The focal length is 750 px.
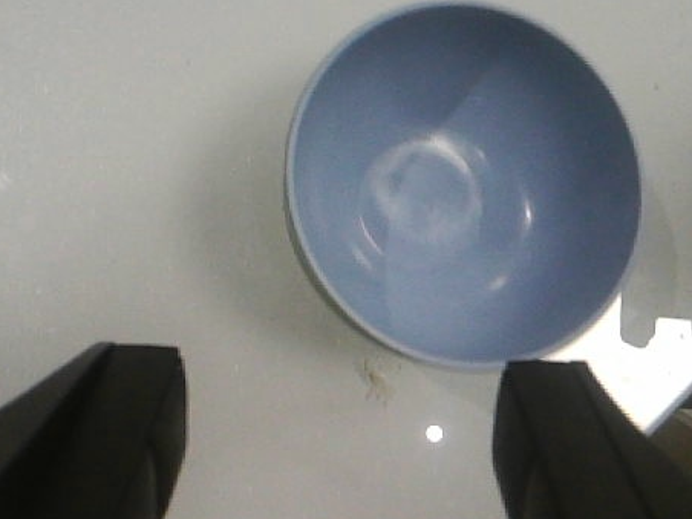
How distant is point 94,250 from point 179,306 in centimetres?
4.4

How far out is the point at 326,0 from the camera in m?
0.339

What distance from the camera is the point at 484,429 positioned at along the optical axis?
323mm

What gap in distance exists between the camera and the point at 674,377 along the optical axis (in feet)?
1.083

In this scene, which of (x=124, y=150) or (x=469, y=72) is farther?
(x=124, y=150)

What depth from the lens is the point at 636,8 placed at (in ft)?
1.141

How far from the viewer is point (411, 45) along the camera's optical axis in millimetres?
296

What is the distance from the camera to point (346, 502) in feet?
1.039

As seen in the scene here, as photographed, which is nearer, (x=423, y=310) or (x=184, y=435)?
(x=184, y=435)

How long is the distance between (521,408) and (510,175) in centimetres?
23.2

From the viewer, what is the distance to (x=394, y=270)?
12.41 inches

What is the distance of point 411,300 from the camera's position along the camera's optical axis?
0.995ft

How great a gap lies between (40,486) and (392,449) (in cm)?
24.8

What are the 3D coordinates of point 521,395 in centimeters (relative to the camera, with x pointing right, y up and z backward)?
(2.4, -1.9, -10.4)

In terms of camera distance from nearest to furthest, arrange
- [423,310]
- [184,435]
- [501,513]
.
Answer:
1. [184,435]
2. [423,310]
3. [501,513]

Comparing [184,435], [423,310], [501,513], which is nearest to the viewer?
[184,435]

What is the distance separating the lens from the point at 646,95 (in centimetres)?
34.3

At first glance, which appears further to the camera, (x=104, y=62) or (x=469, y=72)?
(x=104, y=62)

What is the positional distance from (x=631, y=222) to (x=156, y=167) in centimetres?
19.6

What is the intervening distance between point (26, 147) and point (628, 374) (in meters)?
0.278

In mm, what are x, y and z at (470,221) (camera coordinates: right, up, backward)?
(54, 17, -325)

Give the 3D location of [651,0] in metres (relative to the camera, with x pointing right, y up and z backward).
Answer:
(0.143, 0.121, -0.349)

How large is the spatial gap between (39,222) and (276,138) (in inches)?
4.21
